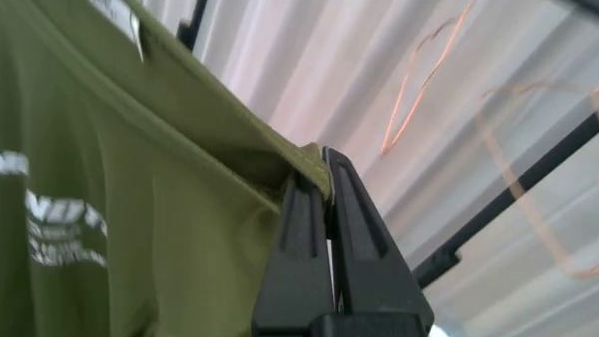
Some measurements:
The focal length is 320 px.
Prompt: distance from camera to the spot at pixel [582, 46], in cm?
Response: around 86.4 cm

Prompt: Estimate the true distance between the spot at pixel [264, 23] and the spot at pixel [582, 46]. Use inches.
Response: around 44.5 in

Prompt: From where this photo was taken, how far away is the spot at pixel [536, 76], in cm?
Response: around 93.2 cm

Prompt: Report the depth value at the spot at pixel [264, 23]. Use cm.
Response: around 144.6 cm

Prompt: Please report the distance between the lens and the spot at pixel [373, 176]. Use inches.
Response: around 53.2 in

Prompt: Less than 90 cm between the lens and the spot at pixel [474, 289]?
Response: no

